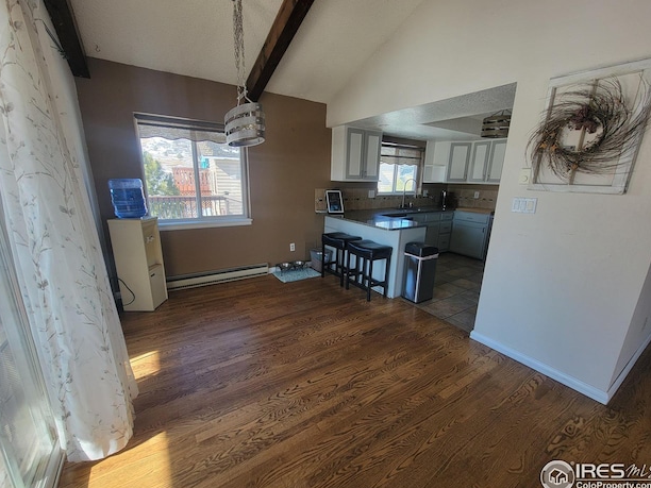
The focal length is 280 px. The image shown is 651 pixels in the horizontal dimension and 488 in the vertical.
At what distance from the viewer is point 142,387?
1915 millimetres

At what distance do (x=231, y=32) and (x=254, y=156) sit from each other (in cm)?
131

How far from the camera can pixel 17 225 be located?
1.14 meters

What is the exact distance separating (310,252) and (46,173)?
134 inches

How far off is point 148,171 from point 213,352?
86.7 inches

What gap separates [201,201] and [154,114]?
1035 mm

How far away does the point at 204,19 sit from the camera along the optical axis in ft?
8.32

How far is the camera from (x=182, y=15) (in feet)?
8.09

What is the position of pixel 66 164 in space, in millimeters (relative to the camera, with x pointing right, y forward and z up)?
(-1127, 1248, 347)

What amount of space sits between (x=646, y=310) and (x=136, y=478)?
334 cm

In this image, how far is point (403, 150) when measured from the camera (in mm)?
5109

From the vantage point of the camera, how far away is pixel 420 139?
204 inches

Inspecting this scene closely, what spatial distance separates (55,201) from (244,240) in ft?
8.87

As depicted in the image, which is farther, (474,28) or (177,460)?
(474,28)

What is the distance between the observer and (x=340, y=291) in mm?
3518

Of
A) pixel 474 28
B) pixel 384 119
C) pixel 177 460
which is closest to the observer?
pixel 177 460

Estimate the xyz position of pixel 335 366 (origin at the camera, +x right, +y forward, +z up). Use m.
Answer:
(0.08, 2.14, -0.94)

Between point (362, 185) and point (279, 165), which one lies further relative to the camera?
point (362, 185)

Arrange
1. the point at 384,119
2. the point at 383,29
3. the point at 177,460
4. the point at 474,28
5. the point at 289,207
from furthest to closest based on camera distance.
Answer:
the point at 289,207
the point at 384,119
the point at 383,29
the point at 474,28
the point at 177,460

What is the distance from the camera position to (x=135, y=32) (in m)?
2.55

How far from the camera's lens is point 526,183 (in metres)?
2.01

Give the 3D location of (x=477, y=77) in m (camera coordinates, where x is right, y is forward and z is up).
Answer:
(1.19, 2.19, 1.31)

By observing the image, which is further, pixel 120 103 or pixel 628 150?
pixel 120 103
